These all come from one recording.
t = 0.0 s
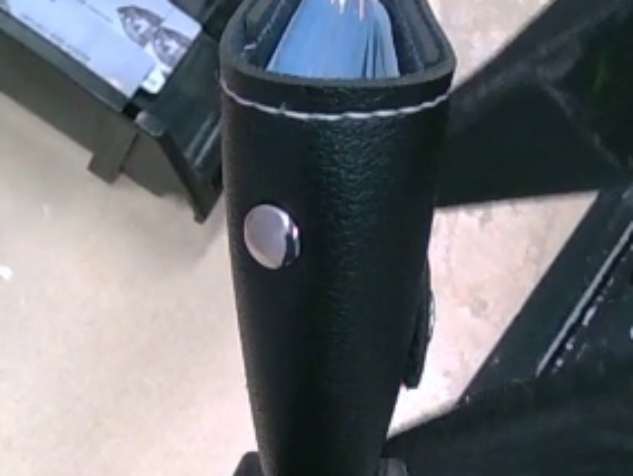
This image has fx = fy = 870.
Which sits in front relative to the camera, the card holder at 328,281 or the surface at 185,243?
The card holder at 328,281
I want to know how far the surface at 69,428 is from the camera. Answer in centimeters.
42.0 centimeters
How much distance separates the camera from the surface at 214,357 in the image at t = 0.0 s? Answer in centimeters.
45.8 centimeters
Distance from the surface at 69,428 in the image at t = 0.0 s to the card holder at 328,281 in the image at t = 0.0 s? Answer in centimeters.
36.3 centimeters
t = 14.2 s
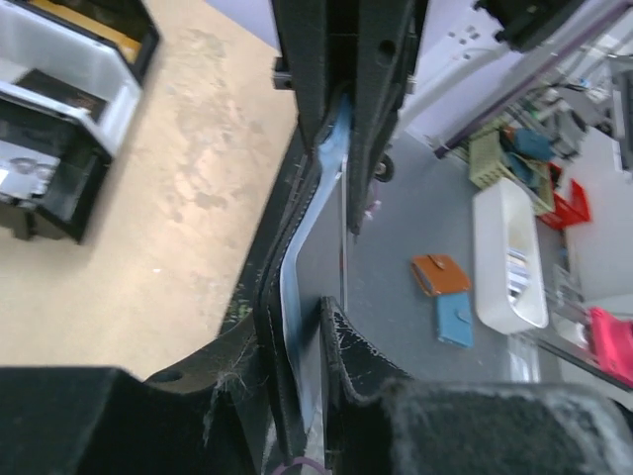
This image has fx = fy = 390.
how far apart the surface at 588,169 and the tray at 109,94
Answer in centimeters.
353.2 centimeters
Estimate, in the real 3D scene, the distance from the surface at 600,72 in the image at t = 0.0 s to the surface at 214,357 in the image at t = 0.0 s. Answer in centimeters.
33.1 centimeters
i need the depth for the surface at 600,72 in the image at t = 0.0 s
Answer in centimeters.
15.9 centimeters
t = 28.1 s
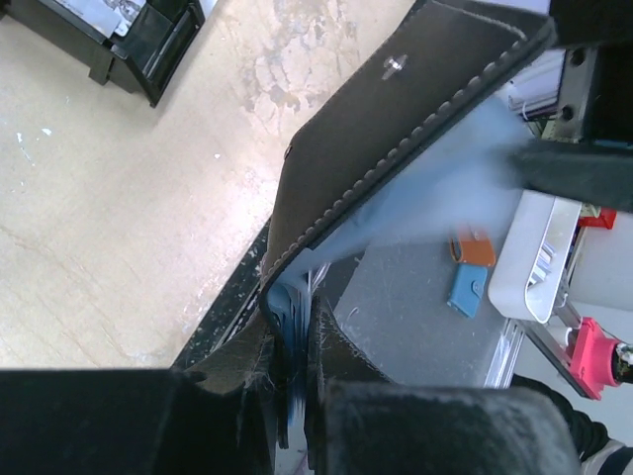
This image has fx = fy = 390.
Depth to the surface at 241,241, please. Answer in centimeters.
46.6 centimeters
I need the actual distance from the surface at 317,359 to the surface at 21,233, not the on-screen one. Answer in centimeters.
37.2 centimeters
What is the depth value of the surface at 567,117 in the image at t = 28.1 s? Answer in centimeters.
15.0 centimeters
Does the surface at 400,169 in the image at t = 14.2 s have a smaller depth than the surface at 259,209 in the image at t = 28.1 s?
Nope
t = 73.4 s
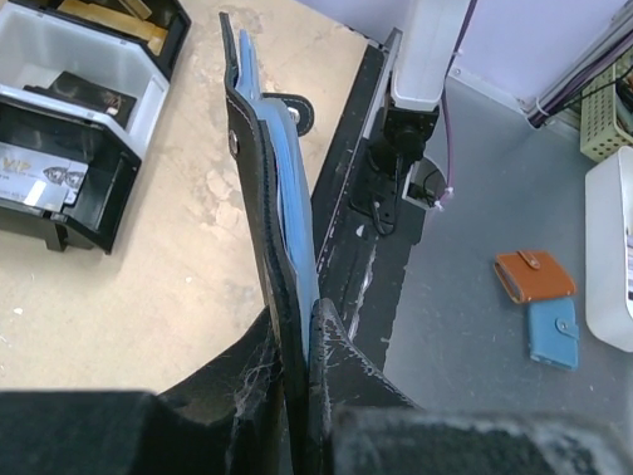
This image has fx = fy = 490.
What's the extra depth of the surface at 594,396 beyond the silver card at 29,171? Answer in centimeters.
13.0 centimeters
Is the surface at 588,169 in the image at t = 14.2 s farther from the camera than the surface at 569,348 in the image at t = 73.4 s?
Yep
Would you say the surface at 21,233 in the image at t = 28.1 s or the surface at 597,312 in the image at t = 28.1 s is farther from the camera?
The surface at 597,312 in the image at t = 28.1 s
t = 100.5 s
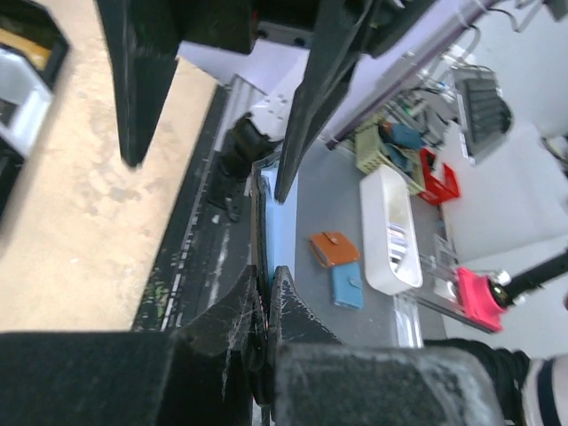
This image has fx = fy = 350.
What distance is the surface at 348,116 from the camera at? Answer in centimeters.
90.8 centimeters
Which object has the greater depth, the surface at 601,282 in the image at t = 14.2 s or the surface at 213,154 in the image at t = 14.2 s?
The surface at 601,282 in the image at t = 14.2 s
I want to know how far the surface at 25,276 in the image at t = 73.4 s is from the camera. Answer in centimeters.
49.6 centimeters
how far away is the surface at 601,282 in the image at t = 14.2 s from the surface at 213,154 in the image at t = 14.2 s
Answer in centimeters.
287.1 centimeters
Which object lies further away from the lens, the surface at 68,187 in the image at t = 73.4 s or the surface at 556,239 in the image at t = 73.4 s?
The surface at 556,239 in the image at t = 73.4 s
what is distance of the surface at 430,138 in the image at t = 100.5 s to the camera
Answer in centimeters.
142.9 centimeters
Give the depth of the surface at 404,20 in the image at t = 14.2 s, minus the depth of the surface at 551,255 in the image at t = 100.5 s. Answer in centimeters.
-199.7 centimeters
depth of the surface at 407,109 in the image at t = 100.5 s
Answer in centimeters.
144.8 centimeters
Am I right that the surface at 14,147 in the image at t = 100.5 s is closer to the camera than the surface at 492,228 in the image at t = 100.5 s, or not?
Yep
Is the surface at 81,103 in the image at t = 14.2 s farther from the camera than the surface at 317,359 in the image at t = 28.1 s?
Yep
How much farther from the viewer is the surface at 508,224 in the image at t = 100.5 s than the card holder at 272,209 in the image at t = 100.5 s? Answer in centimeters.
245.5 centimeters
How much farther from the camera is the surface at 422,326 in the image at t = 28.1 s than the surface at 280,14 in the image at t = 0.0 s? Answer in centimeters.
53.4 centimeters
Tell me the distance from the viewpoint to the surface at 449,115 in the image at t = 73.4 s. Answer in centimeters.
81.1 centimeters
